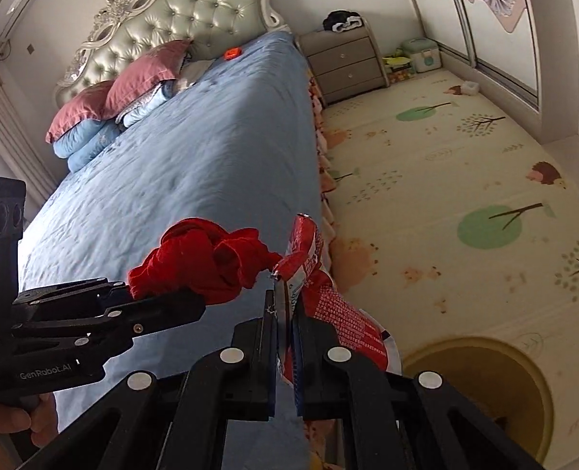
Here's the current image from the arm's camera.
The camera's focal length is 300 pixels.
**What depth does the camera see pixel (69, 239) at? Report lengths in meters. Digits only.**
0.608

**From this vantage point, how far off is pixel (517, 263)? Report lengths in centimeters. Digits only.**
59.8

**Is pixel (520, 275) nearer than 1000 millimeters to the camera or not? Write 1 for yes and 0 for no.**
1

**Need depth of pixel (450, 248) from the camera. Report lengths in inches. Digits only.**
28.8

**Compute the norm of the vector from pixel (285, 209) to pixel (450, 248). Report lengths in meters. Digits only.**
0.499

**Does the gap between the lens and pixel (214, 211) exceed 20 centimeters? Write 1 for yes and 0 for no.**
1

